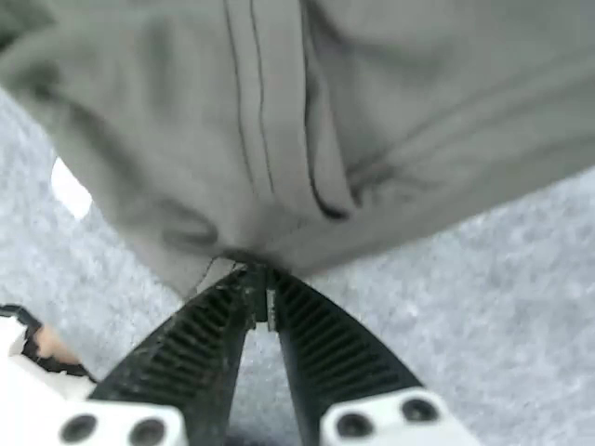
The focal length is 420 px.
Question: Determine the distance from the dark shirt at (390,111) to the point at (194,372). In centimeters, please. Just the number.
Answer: 8.8

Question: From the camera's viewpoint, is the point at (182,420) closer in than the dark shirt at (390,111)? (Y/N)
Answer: Y.

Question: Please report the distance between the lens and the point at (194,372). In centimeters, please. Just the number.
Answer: 8.9

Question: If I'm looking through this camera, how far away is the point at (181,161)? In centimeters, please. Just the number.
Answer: 14.6

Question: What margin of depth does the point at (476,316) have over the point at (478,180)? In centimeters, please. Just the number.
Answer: 4.5

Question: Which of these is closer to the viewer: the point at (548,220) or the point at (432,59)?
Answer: point at (432,59)

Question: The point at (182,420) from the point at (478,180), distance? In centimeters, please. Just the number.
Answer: 10.3

